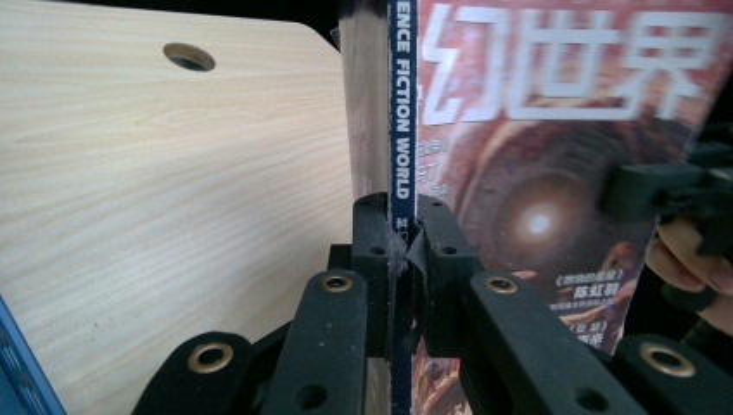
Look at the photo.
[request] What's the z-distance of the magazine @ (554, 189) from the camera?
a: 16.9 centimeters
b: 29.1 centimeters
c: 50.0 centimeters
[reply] a
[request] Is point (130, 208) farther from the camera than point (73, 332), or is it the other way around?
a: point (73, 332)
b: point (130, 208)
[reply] b
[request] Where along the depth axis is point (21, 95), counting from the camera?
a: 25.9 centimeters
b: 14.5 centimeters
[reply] a
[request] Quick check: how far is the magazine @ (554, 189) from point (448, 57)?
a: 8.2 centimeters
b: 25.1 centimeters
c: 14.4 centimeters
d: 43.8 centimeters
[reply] a
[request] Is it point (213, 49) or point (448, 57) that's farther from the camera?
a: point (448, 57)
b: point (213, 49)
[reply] b
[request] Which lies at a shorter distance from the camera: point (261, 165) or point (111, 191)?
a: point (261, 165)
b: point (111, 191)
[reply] b
